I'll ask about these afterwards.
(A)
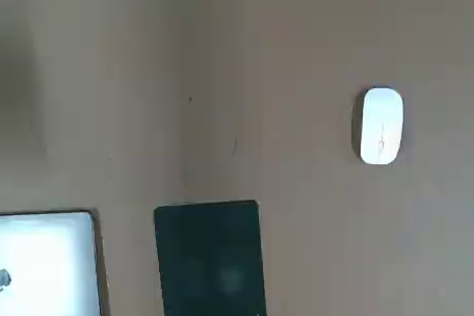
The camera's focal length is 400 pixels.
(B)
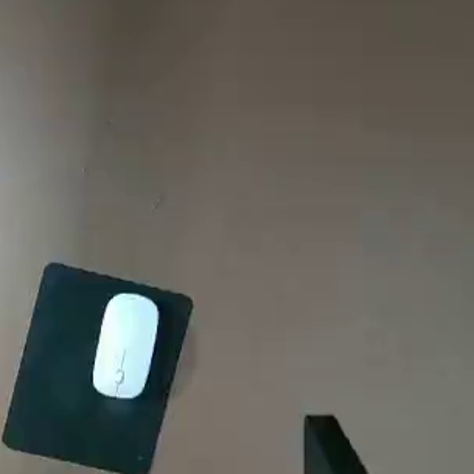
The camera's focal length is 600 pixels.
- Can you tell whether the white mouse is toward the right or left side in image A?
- right
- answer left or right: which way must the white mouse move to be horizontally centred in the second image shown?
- right
